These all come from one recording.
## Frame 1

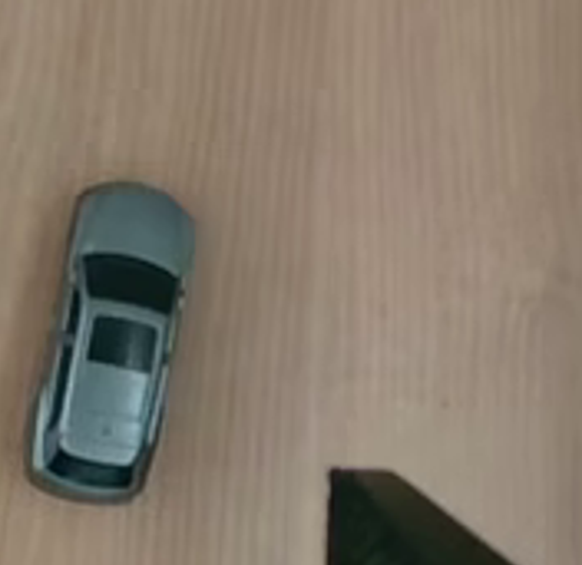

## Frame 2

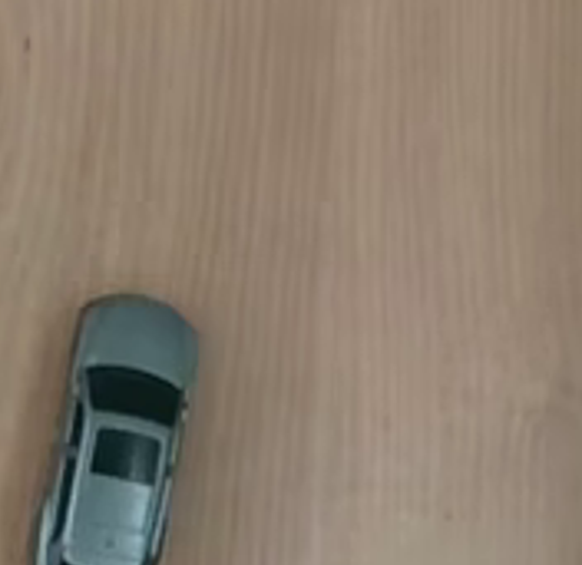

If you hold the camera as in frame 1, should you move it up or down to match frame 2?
up
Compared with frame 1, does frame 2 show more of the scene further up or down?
up
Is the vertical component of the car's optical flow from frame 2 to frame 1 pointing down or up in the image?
up
